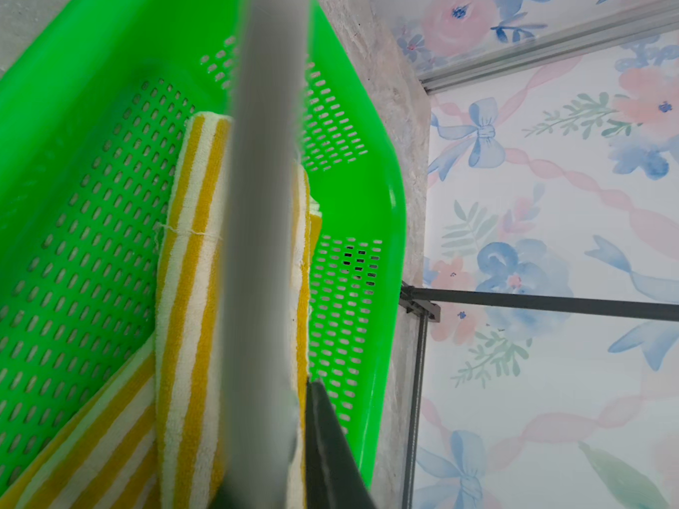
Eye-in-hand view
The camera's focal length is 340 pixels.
Compute the distance along the gripper's forward axis from the finger tips to the yellow-and-white striped towel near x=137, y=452.
a) 0.035 m b) 0.051 m c) 0.073 m
Answer: a)
Is the yellow-and-white striped towel rightward of where the gripper currently is?
a) No b) Yes
Answer: a)
According to the camera on the gripper, do we move up or down to point at the yellow-and-white striped towel?
a) down b) up
Answer: a)
